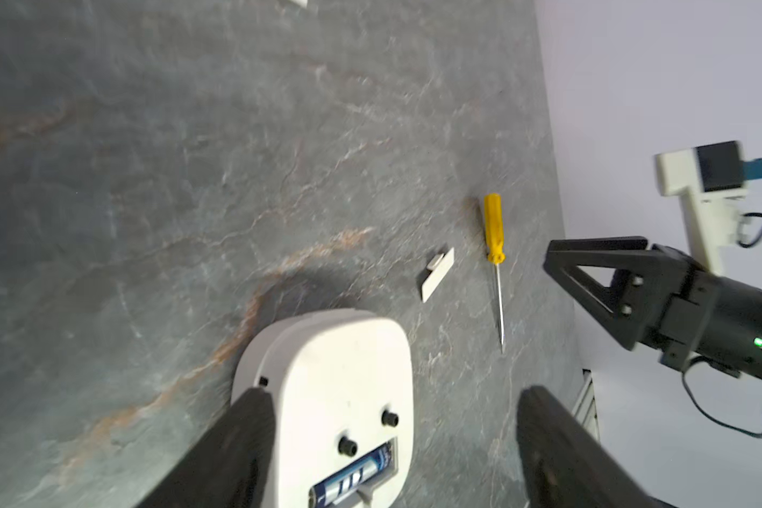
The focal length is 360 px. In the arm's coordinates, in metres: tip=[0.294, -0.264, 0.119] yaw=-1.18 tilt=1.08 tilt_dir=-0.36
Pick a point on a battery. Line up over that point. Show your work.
Battery: at (358, 472)
Where the gripper would land: (205, 362)
Error right in the picture ≈ 0.060 m
Error up in the picture ≈ -0.049 m
Picture right, in the arm's axes = (cos(yaw), sin(yaw)) = (cos(-1.18), sin(-1.18)) = (0.381, -0.925)
Picture up, in the arm's axes = (-sin(yaw), cos(yaw)) = (0.925, 0.381)
Move = error right × picture right + error up × picture up = 0.060 × (0.381, -0.925) + (-0.049) × (0.925, 0.381) = (-0.022, -0.074) m
New position = tip + move = (0.294, -0.264) + (-0.022, -0.074) = (0.272, -0.338) m
Distance to move = √((-0.022)² + (-0.074)²) = 0.077 m
Lined up to begin with (within 0.02 m)? 0.077 ≥ 0.02, so no
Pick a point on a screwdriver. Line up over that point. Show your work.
Screwdriver: at (491, 208)
Where the gripper would land: (205, 362)
Error right in the picture ≈ 0.266 m
Error up in the picture ≈ 0.106 m
Picture right, in the arm's axes = (cos(yaw), sin(yaw)) = (cos(-1.18), sin(-1.18)) = (0.381, -0.925)
Picture up, in the arm's axes = (-sin(yaw), cos(yaw)) = (0.925, 0.381)
Move = error right × picture right + error up × picture up = 0.266 × (0.381, -0.925) + 0.106 × (0.925, 0.381) = (0.199, -0.206) m
New position = tip + move = (0.294, -0.264) + (0.199, -0.206) = (0.493, -0.470) m
Distance to move = √(0.199² + (-0.206)²) = 0.286 m
Lined up to begin with (within 0.02 m)? 0.286 ≥ 0.02, so no
